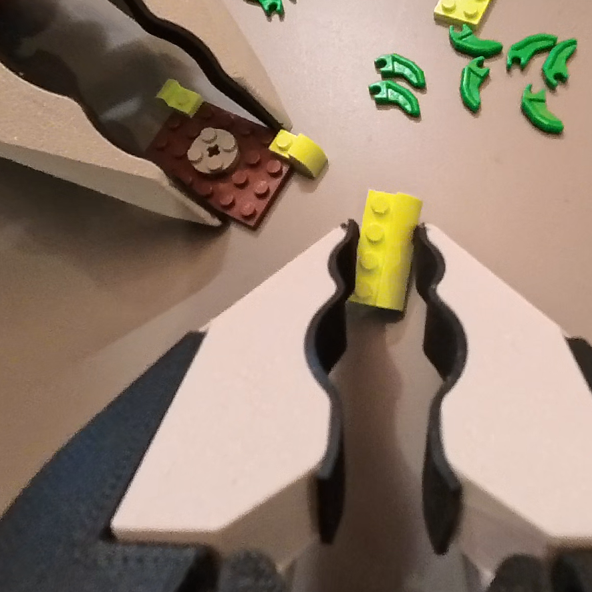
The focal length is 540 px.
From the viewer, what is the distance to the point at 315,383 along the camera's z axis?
8.5 centimetres

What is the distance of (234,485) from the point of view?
0.072 meters

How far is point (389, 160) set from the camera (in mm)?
168

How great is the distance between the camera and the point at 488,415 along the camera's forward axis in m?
0.075

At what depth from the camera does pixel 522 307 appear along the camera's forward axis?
0.095 m

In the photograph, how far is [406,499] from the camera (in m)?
0.139
